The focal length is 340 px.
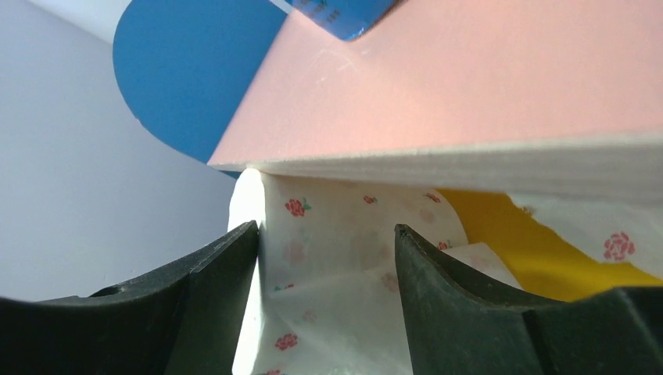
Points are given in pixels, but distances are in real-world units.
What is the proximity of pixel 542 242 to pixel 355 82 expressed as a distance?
0.134m

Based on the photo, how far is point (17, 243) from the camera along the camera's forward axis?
0.613 meters

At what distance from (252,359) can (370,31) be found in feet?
0.433

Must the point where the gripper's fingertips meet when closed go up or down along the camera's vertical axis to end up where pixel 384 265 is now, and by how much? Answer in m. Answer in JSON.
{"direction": "down", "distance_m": 0.020}

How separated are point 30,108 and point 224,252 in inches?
29.38

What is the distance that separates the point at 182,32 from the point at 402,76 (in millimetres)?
364

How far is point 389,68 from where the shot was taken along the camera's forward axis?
6.9 cm

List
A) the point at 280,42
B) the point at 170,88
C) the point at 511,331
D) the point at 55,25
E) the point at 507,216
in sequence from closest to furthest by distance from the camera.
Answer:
the point at 511,331 → the point at 507,216 → the point at 280,42 → the point at 170,88 → the point at 55,25

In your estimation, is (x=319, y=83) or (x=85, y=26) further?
(x=85, y=26)

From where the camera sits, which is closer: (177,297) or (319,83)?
(177,297)

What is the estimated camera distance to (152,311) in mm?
66

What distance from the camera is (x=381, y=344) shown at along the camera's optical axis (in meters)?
0.150

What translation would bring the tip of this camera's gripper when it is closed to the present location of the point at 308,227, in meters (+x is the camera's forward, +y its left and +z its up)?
(0.003, 0.007, 0.000)

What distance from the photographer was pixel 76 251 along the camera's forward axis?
66.0 cm

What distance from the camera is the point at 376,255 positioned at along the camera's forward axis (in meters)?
0.166

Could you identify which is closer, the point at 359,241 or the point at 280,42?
the point at 359,241

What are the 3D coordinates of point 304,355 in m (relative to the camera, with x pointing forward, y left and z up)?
(0.145, 0.014, -0.073)

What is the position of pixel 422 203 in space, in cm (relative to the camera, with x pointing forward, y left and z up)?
(19.3, -4.8, -1.0)

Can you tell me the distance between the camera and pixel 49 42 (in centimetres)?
62.3

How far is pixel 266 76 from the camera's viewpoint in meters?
0.273

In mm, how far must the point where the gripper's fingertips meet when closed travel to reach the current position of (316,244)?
9

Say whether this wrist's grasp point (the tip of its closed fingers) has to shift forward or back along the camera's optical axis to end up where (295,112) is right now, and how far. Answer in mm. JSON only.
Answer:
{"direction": "back", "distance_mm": 27}

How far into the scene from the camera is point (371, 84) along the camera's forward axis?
7.3 cm

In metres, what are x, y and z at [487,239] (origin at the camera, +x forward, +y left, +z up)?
(0.191, -0.084, -0.030)

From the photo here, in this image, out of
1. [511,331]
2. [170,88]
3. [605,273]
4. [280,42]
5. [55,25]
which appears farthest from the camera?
[55,25]

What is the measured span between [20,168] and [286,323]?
0.730 m

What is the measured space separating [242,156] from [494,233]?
0.144 meters
